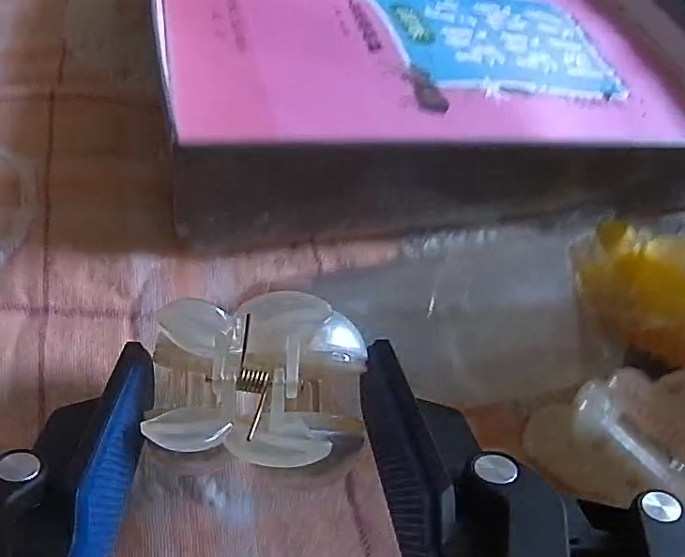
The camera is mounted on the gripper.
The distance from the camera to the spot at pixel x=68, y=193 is 15.5 cm.
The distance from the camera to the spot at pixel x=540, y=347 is 14.6 cm.
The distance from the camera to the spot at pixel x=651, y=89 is 26.5 cm.
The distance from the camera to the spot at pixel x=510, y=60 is 23.9 cm.
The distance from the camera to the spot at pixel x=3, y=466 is 6.8 cm.
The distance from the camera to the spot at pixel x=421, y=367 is 14.6 cm.
